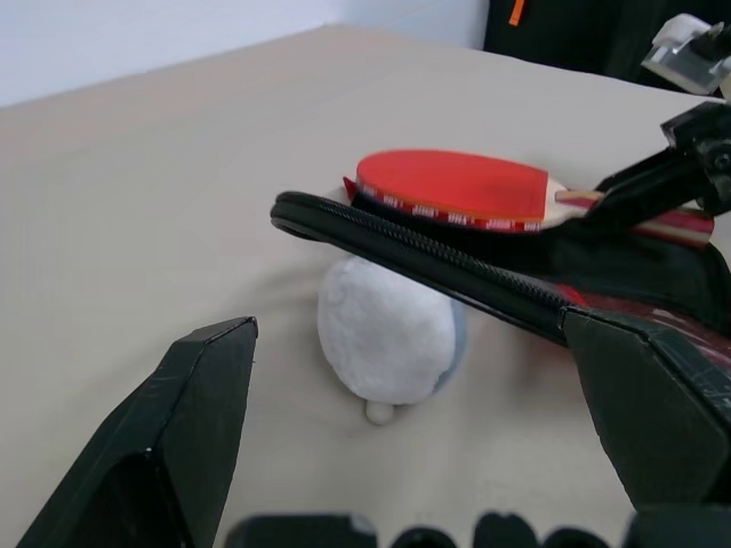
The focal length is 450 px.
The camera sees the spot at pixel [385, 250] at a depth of 11.6 centimeters.
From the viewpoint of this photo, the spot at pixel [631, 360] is 7.7 centimeters away.
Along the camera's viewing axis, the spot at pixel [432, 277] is 11.6 centimeters out.
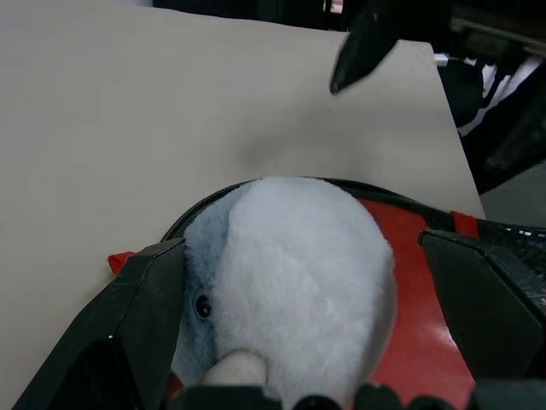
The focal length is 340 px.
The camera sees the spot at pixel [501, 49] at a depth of 13.4 centimeters.
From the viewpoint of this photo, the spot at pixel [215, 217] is 9.6 centimeters away.
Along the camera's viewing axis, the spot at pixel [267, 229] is 8.5 centimeters out.
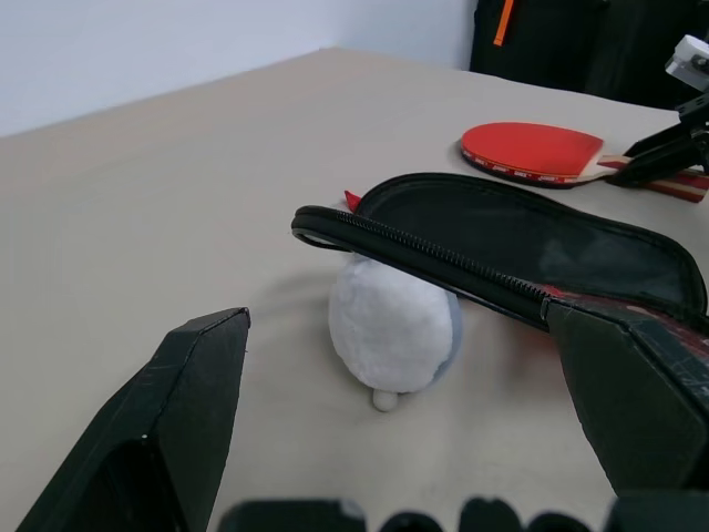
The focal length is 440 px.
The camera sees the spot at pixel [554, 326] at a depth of 10.0 centimeters.
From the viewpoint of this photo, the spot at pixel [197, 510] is 6.8 centimeters away.
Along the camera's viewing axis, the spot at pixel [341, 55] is 74.3 centimeters out.
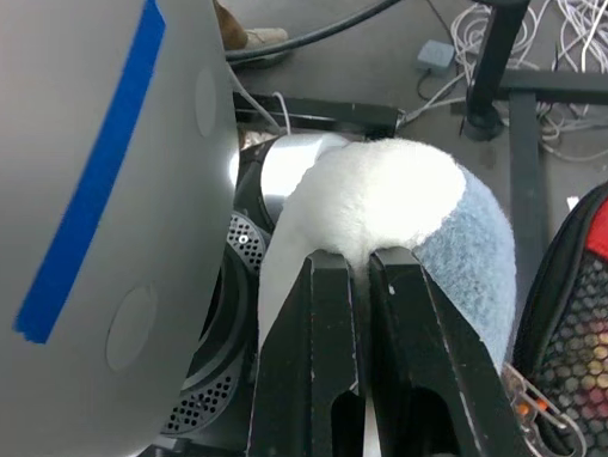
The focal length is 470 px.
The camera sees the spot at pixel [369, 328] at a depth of 8.4 centimeters.
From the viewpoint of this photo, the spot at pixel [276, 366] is 6.7 centimeters away.
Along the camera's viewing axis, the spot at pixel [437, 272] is 9.9 centimeters out.
